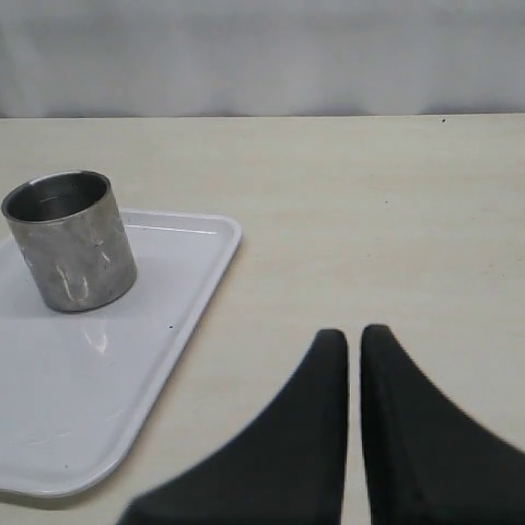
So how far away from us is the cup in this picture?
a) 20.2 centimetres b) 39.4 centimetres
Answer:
b) 39.4 centimetres
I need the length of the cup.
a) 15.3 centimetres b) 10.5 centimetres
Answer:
b) 10.5 centimetres
